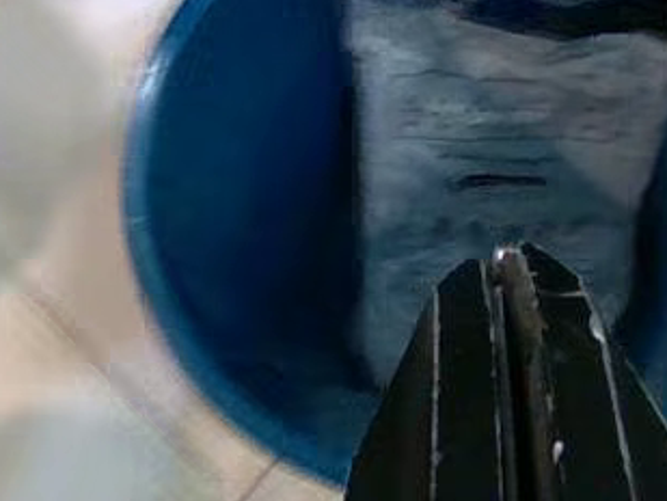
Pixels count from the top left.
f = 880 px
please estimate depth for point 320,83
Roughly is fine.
20 in
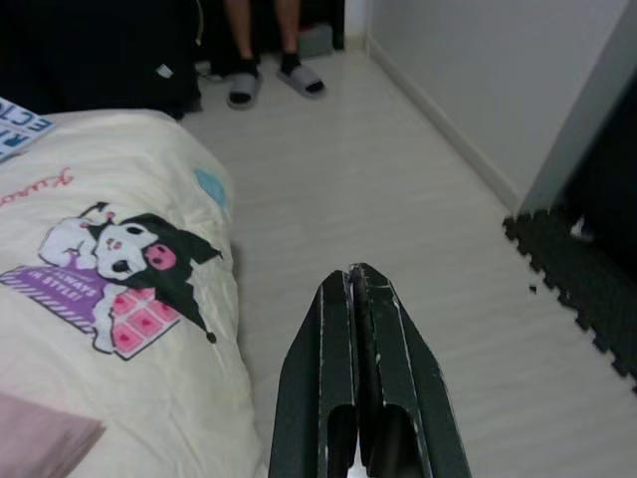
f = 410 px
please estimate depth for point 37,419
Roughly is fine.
13 in
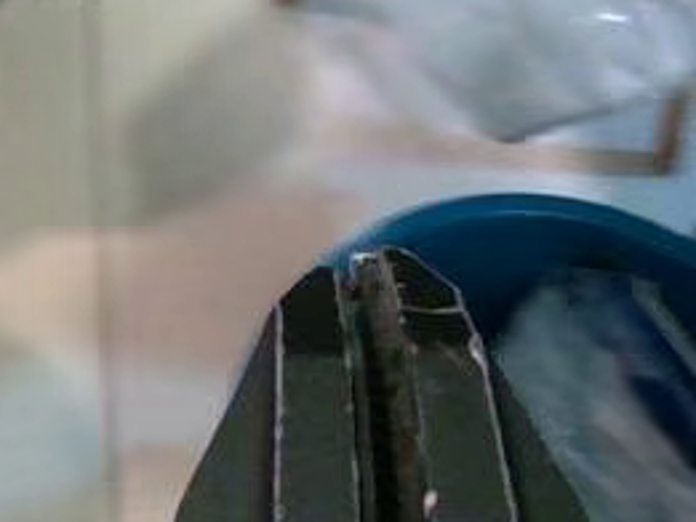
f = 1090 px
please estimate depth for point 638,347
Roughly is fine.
23 in
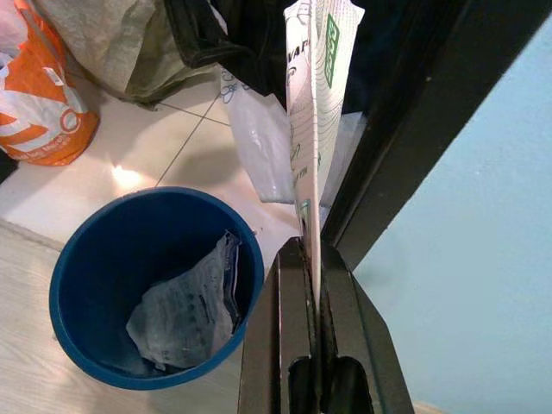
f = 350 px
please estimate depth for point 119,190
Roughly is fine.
36 in
